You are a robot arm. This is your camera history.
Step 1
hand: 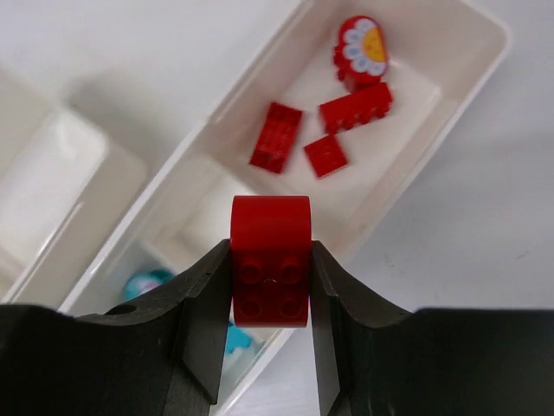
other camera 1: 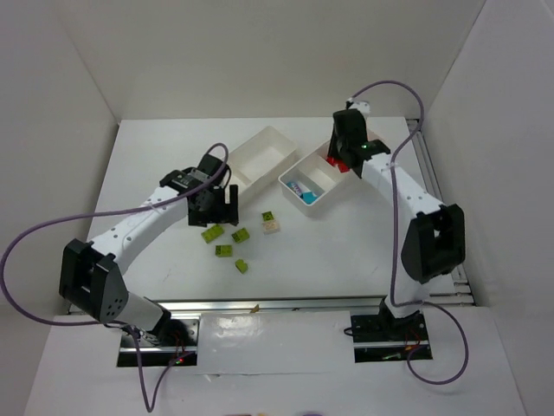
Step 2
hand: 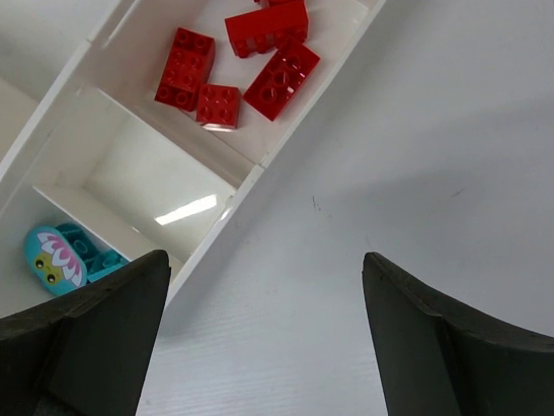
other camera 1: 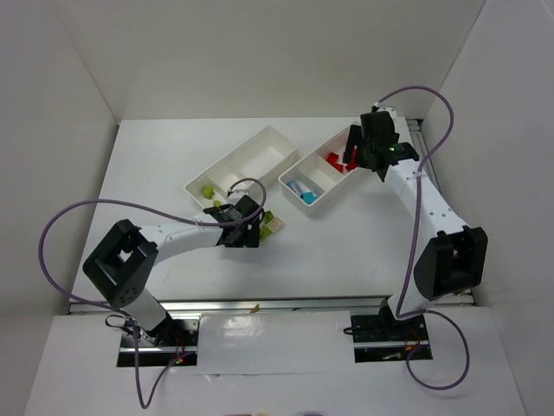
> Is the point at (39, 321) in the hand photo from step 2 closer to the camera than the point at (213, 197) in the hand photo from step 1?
yes
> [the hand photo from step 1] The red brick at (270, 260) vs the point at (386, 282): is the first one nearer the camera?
yes
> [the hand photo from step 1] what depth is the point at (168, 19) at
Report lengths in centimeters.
approx. 34.6 centimetres
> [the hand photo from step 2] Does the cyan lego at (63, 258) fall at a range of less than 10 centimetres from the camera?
no
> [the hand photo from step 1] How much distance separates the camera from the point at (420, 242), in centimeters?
approx. 31.7 centimetres
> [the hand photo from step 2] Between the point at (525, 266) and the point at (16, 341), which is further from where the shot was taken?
the point at (525, 266)
